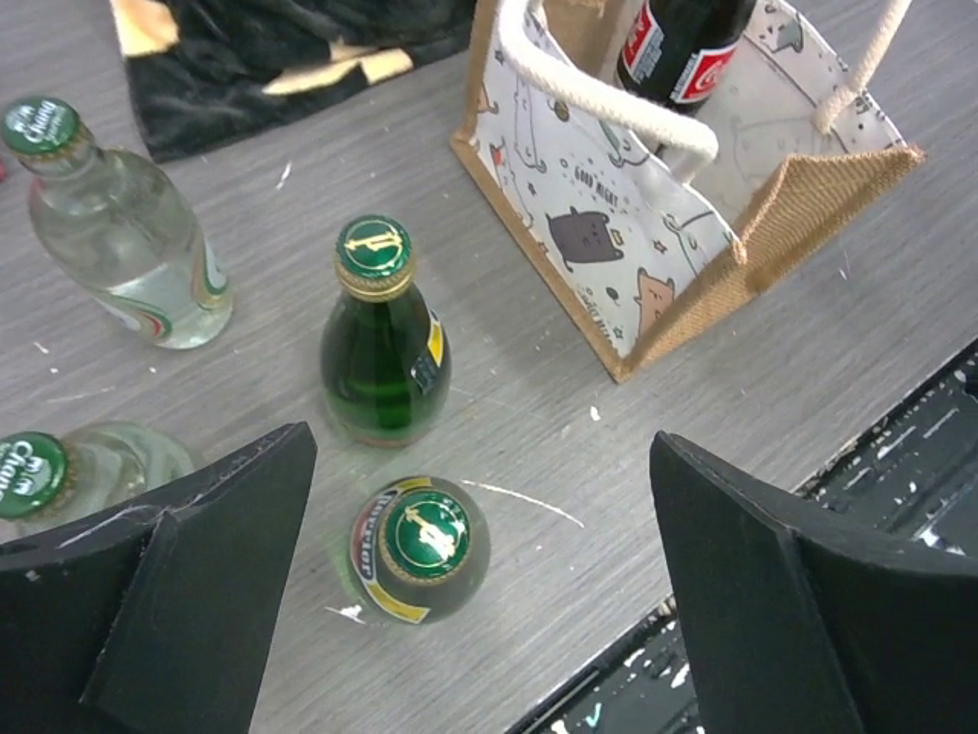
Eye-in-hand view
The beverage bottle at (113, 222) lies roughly 20.8 cm from the fingertips.
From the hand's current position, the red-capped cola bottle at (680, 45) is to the right.
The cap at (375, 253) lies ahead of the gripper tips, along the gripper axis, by 7.5 cm.
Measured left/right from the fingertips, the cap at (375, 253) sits 3.6 cm left.
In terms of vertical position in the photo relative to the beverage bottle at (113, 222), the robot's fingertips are further down.
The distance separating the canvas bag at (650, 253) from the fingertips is 20.9 cm.
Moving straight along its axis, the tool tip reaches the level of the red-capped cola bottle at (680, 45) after 25.0 cm.
